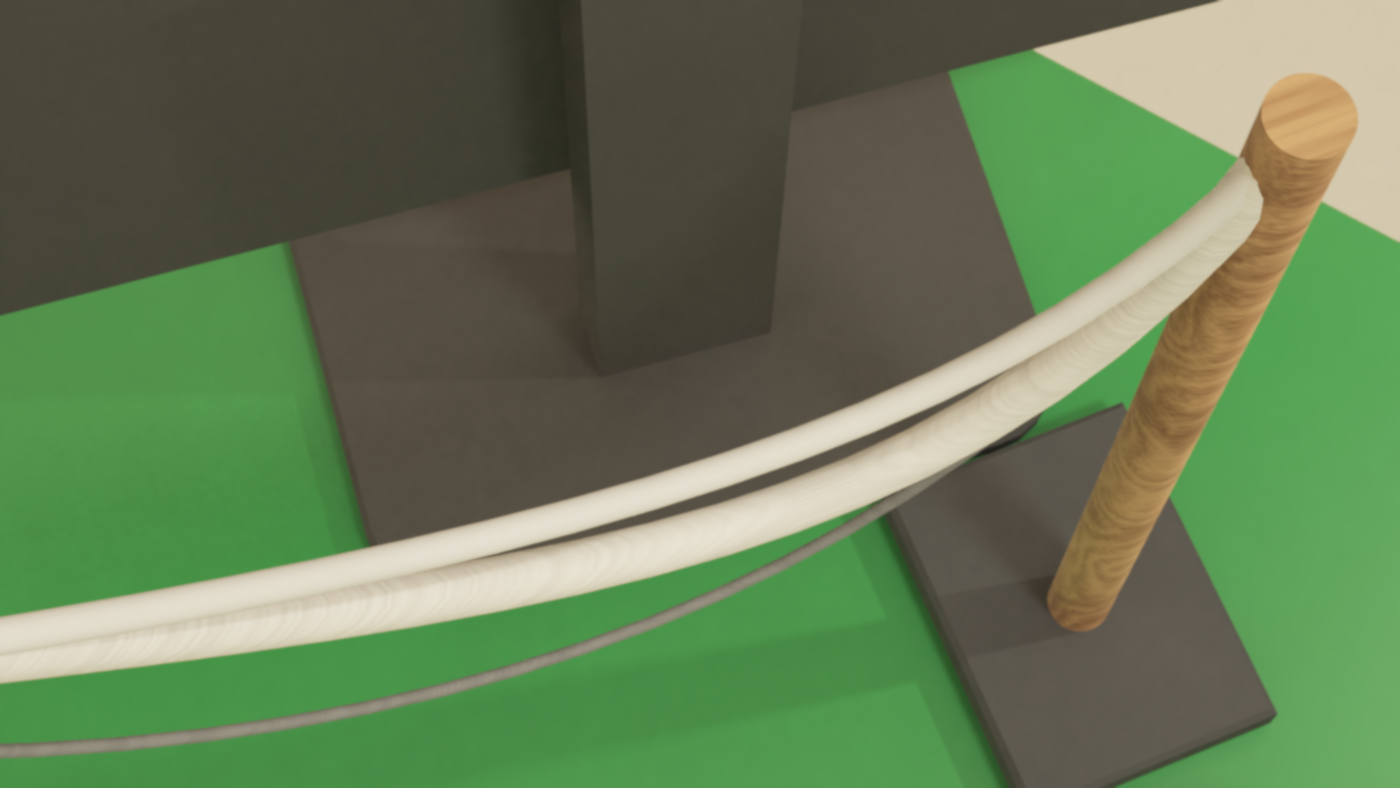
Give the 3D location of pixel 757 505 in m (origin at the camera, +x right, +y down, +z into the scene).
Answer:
(0.013, 0.025, 0.639)

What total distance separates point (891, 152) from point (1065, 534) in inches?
5.48

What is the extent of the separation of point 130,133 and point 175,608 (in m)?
0.20

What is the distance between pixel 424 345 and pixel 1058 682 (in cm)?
22.1

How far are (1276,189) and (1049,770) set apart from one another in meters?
0.31

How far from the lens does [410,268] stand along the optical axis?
89.4cm

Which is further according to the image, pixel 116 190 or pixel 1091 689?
pixel 1091 689

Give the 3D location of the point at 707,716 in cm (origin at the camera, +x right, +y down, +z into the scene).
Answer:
(0.2, 9.7, 85.3)

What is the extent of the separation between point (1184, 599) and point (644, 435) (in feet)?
0.56

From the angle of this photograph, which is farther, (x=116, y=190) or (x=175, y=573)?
(x=175, y=573)

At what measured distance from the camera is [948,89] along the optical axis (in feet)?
3.01

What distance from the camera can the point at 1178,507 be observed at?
879 millimetres

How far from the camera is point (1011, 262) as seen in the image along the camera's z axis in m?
0.90

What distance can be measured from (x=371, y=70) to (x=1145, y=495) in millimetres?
226

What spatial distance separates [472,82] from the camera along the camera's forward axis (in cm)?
73.6

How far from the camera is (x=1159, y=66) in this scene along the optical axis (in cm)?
194.3

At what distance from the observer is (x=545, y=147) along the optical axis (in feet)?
2.57

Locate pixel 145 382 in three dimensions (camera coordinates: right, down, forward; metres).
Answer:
(-0.174, -0.004, 0.889)

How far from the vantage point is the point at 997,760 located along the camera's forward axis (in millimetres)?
846

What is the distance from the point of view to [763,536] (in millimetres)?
639

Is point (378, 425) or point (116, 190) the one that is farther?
point (378, 425)
